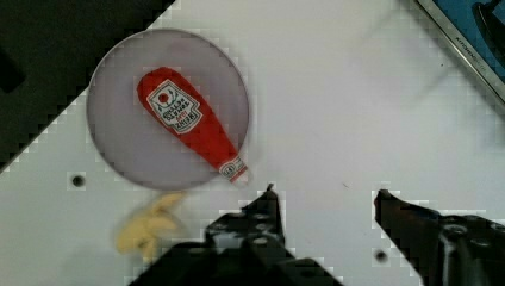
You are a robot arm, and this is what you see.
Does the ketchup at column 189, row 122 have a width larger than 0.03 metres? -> yes
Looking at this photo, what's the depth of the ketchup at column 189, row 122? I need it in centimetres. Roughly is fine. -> Somewhere near 50 centimetres.
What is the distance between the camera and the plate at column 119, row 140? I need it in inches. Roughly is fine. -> About 21 inches.
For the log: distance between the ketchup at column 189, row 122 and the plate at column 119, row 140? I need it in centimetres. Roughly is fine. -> My estimate is 12 centimetres.
